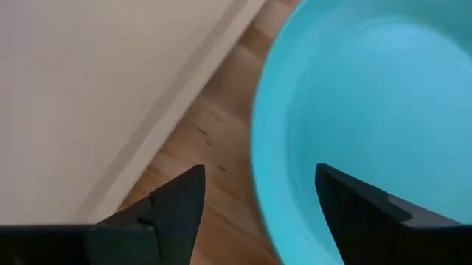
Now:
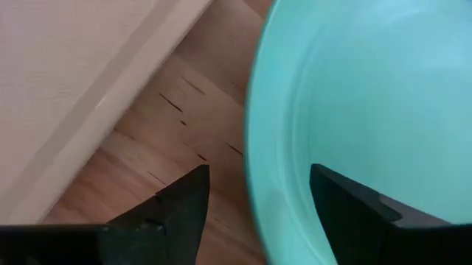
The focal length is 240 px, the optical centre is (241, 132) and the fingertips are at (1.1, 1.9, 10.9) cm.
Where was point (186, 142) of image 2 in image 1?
[210, 158]
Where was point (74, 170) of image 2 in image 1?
[133, 181]
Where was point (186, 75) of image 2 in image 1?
[209, 108]
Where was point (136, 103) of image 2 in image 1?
[176, 129]
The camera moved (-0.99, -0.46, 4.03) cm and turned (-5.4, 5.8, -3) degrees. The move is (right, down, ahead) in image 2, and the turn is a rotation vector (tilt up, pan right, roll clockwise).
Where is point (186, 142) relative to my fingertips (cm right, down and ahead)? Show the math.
In image 1: (210, 158)
Lens distortion: small, but the shift is too small to rely on once the turn is undone
Depth ~ 12.3 cm
Right of the camera = (x - centre x) * depth / focal length = (186 - 241) * 12.3 / 240 = -2.8 cm
Down from the camera = (y - centre y) * depth / focal length = (142 - 132) * 12.3 / 240 = 0.5 cm
From the fingertips = (right, down, depth) - fingertips = (-2.8, 0.5, 12.3) - (1.1, 1.9, 10.9) = (-3.9, -1.4, 1.4) cm
Between the fingers? no
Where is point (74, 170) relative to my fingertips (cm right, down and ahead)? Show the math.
In image 1: (133, 181)
Lens distortion: small
With the camera's turn undone = (133, 181) rotated by (5.4, -5.8, 3) degrees = (102, 153)
Parallax in x = 102 - 74 = 28 px
Pixels from centre = 102 - 241 = -139 px
Depth = (focal length * move right - pixels from centre * move ahead) / parallax = (240 * (-0.99) - (-139) * 4.03) / 28 = (-237.6 - (-560.17)) / 28 = 322.57 / 28 = 11.5 cm
Right of the camera = (x - centre x) * depth / focal length = (74 - 241) * 11.5 / 240 = -8.0 cm
Down from the camera = (y - centre y) * depth / focal length = (170 - 132) * 11.5 / 240 = 1.8 cm
From the fingertips = (right, down, depth) - fingertips = (-8.0, 1.8, 11.5) - (1.1, 1.9, 10.9) = (-9.1, -0.1, 0.6) cm
Between the fingers? no
